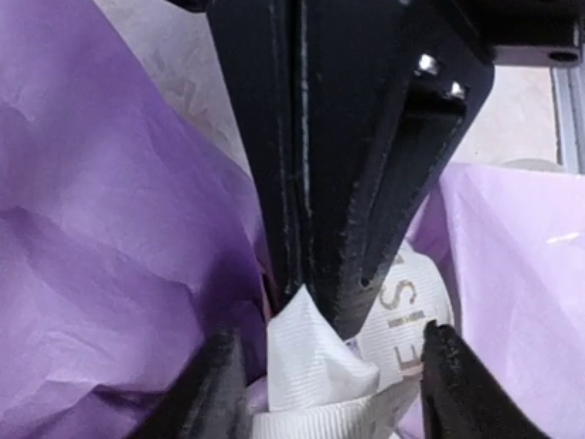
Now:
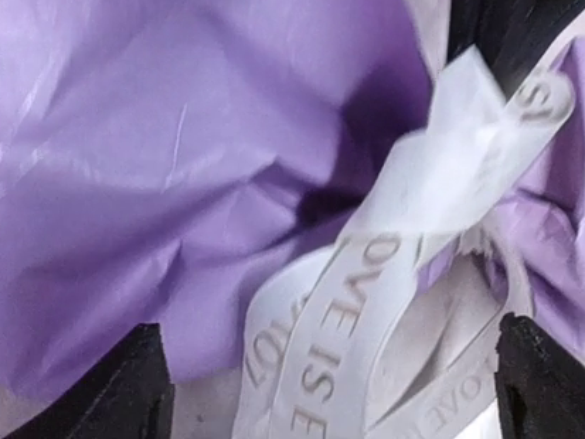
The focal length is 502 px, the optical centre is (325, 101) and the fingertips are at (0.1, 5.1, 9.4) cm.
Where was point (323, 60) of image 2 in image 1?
[155, 239]
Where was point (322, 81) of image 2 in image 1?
[158, 262]
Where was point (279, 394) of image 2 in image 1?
out of view
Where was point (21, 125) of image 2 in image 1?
out of view
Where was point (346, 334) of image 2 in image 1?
out of view
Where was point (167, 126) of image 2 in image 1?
out of view
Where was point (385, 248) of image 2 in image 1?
out of view
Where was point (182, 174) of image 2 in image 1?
out of view
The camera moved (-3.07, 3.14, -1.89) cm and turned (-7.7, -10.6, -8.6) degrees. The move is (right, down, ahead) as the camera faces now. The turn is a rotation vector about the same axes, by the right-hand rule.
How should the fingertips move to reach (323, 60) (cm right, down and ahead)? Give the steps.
In image 1: (155, 239)
Lens distortion: too large to triangulate
Depth by eye: about 16.3 cm
Right of the camera = (x - centre x) * depth / focal length = (323 - 325) * 16.3 / 502 = -0.1 cm
Down from the camera = (y - centre y) * depth / focal length = (60 - 101) * 16.3 / 502 = -1.3 cm
Offset = (right, down, depth) - fingertips = (-0.1, -1.3, 16.3) - (0.1, 5.1, 9.4) = (-0.2, -6.4, 6.9) cm
Between the fingers? no
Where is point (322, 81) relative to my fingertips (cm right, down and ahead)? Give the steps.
In image 1: (158, 262)
Lens distortion: too large to triangulate
Depth by eye: about 16.3 cm
Right of the camera = (x - centre x) * depth / focal length = (322 - 325) * 16.3 / 502 = -0.1 cm
Down from the camera = (y - centre y) * depth / focal length = (81 - 101) * 16.3 / 502 = -0.6 cm
Offset = (right, down, depth) - fingertips = (-0.1, -0.6, 16.3) - (0.1, 5.1, 9.4) = (-0.2, -5.7, 6.9) cm
Between the fingers? no
